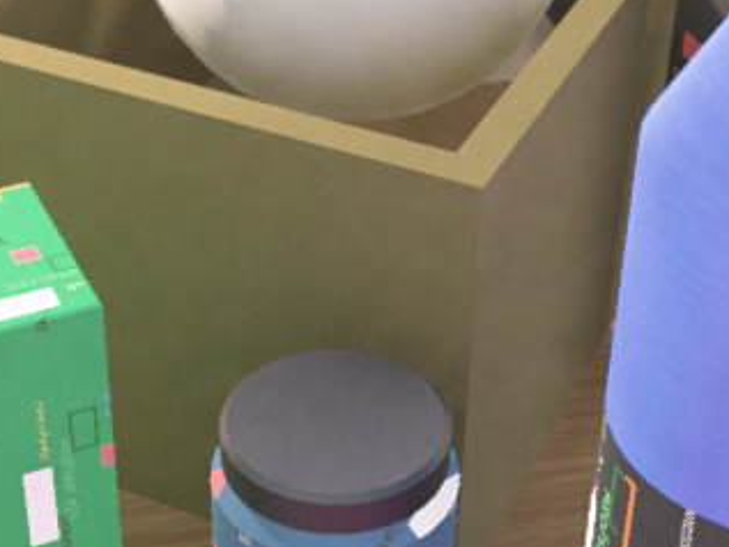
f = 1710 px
Measured in 3D, the distance from the bowl at pixel (346, 12) to pixel (612, 509) is 10 in.
Along the optical axis, pixel (587, 187) is offset behind pixel (612, 509) by 7 in.
As for pixel (428, 488) and pixel (442, 14), the farther away is pixel (442, 14).
The nearer to the camera, of the bowl at pixel (346, 12) and pixel (456, 233), is pixel (456, 233).
As the crow flies, pixel (256, 31) to pixel (442, 14) is 3 in.
